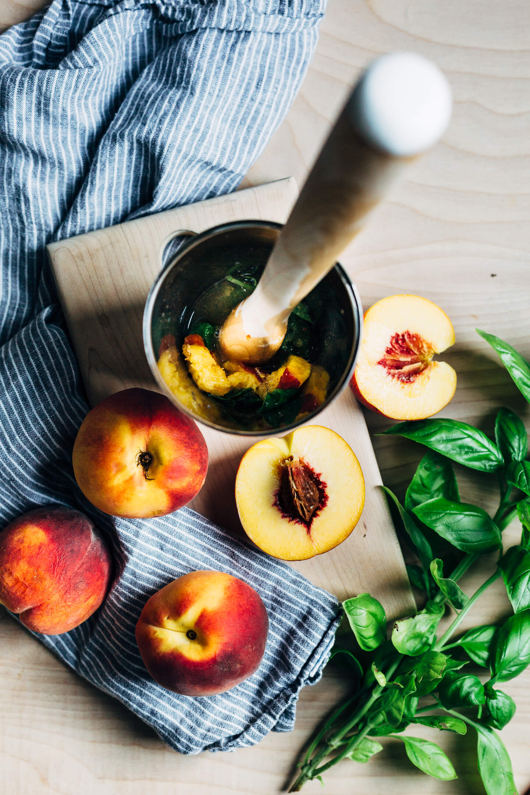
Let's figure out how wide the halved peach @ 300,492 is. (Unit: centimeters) 7.7cm
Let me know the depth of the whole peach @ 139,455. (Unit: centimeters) 38.9cm
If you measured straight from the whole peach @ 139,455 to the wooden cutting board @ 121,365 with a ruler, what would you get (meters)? 0.080m
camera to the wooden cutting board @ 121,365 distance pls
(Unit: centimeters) 44.8cm
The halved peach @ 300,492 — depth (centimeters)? 43.0cm
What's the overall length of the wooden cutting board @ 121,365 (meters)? 0.301m
